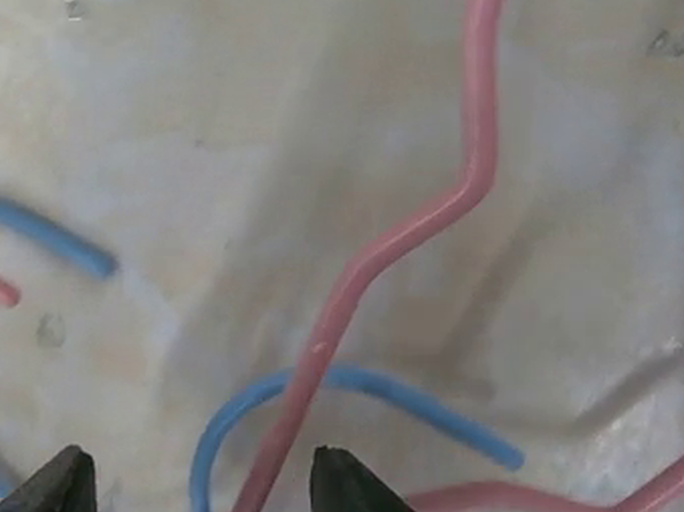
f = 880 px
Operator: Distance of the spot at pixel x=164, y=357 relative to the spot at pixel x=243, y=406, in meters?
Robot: Straight line: 0.018 meters.
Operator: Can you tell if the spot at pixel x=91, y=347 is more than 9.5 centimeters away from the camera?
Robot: Yes
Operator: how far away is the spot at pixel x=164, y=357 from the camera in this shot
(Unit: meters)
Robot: 0.169 meters.
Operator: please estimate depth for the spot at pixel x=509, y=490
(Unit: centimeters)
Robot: The camera is 16.5 centimeters from the spot at pixel x=509, y=490.
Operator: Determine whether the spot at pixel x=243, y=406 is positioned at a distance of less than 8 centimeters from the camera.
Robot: No
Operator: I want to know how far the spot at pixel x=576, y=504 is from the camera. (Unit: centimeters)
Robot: About 16.3 centimeters from the camera.
